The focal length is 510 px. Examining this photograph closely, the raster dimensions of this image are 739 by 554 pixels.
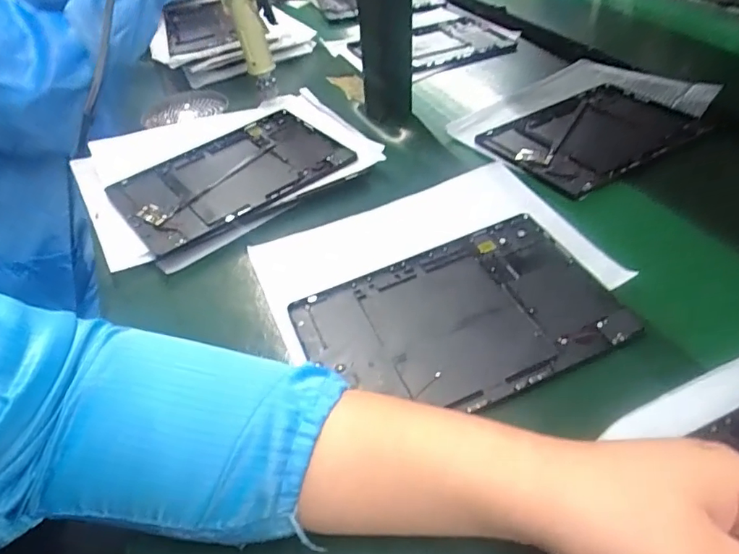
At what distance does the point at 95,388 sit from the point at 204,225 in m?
0.24

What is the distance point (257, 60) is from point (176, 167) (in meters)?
0.17

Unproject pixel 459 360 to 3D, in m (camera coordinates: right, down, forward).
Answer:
(0.067, 0.062, 0.383)

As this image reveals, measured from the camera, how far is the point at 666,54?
0.94 metres

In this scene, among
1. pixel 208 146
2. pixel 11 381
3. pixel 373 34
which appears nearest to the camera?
pixel 11 381

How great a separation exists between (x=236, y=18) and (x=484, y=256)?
1.364ft

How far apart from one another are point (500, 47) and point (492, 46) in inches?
0.54

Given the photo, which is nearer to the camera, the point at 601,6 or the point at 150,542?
the point at 150,542

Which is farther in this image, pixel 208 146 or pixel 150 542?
pixel 208 146

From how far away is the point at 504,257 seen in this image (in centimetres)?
44.9

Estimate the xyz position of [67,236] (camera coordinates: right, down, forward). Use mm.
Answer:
(-417, -56, 708)

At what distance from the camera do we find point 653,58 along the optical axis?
955mm

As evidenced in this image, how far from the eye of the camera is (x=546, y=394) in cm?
35.9

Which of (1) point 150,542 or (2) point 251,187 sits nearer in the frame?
(1) point 150,542

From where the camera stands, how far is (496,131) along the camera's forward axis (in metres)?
0.62

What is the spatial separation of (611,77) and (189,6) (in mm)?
760

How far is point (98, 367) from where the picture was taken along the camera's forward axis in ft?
0.97

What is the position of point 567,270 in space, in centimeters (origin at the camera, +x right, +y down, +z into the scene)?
(16.6, -0.5, 43.0)

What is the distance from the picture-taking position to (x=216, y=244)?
49.0cm

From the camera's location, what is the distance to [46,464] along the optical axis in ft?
0.92

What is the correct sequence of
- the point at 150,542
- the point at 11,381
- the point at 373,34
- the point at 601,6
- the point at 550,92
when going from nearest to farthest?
the point at 11,381 < the point at 150,542 < the point at 550,92 < the point at 373,34 < the point at 601,6

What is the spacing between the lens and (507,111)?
0.65 metres

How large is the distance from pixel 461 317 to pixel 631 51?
0.84 m
